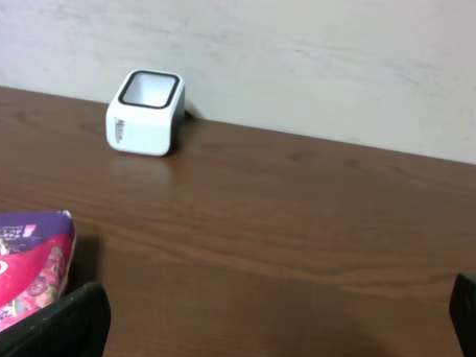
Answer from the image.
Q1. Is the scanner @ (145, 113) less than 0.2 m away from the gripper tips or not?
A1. No.

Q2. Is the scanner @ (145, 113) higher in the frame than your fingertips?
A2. Yes.

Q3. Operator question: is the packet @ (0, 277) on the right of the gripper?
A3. No.

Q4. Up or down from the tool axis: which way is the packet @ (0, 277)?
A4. Down.

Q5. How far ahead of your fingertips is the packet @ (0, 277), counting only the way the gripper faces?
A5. Around 9.3 cm.

